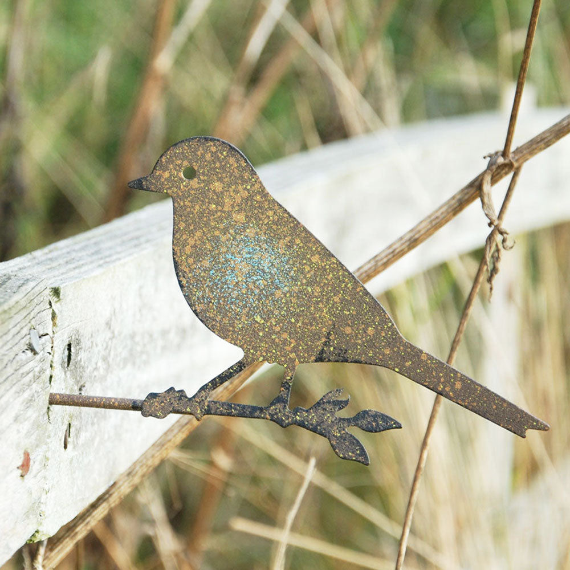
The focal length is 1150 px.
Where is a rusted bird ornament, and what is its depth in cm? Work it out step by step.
Position in the image: (285, 302)
Opposite edges: (143, 176), (522, 436)
Size in the image = √((522 − 143)² + (436 − 176)²) = 460 px
Real size ≈ 16.2 cm
Distance from the camera = focal length × real size ÷ size in the image = 1150 × 16.2 ÷ 460 = 40.5 cm
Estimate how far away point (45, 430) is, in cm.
39.7
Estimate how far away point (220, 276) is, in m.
0.410
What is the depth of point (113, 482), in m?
0.464
